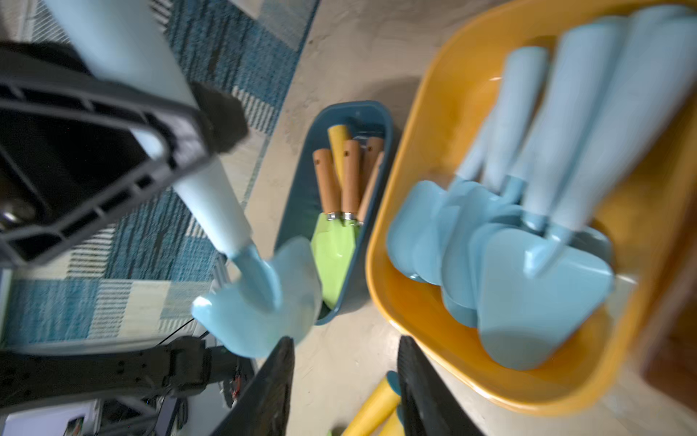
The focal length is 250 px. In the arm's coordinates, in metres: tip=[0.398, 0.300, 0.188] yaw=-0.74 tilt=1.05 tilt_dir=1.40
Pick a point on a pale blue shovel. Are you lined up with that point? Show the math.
Pale blue shovel: at (545, 282)
Where the gripper would land, going straight down: (472, 335)
Error right in the image ~ 0.056 m
Error up in the image ~ 0.034 m
Image right, in the arm's axes = (cos(yaw), sin(yaw)) = (cos(-0.74), sin(-0.74)) = (0.738, -0.674)
Image up, in the arm's axes = (-sin(yaw), cos(yaw)) = (0.674, 0.738)
Move = error right * image right + error up * image up = 0.056 * (0.738, -0.674) + 0.034 * (0.674, 0.738) = (0.064, -0.013) m
Target = tip + move = (0.398, 0.300) + (0.064, -0.013) = (0.462, 0.287) m
Length of the move = sqrt(0.064**2 + (-0.013)**2) = 0.065 m
Lined up (within 0.02 m)? 0.065 >= 0.02, so no
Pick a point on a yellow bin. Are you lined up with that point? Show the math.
Yellow bin: at (541, 388)
Where the gripper would land, going straight down: (472, 335)
Error right in the image ~ 0.042 m
Error up in the image ~ -0.022 m
Image right, in the arm's axes = (cos(yaw), sin(yaw)) = (cos(-0.74), sin(-0.74)) = (0.738, -0.674)
Image up, in the arm's axes = (-sin(yaw), cos(yaw)) = (0.674, 0.738)
Move = error right * image right + error up * image up = 0.042 * (0.738, -0.674) + (-0.022) * (0.674, 0.738) = (0.016, -0.045) m
Target = tip + move = (0.398, 0.300) + (0.016, -0.045) = (0.414, 0.255) m
Length of the move = sqrt(0.016**2 + (-0.045)**2) = 0.048 m
Lined up (within 0.02 m)? 0.048 >= 0.02, so no
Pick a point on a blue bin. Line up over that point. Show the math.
Blue bin: at (366, 117)
Where the gripper would land, going straight down: (472, 335)
Error right in the image ~ -0.072 m
Error up in the image ~ 0.223 m
Image right, in the arm's axes = (cos(yaw), sin(yaw)) = (cos(-0.74), sin(-0.74)) = (0.738, -0.674)
Image up, in the arm's axes = (-sin(yaw), cos(yaw)) = (0.674, 0.738)
Move = error right * image right + error up * image up = -0.072 * (0.738, -0.674) + 0.223 * (0.674, 0.738) = (0.097, 0.213) m
Target = tip + move = (0.398, 0.300) + (0.097, 0.213) = (0.495, 0.513) m
Length of the move = sqrt(0.097**2 + 0.213**2) = 0.234 m
Lined up before the move (within 0.02 m)? 0.234 >= 0.02, so no
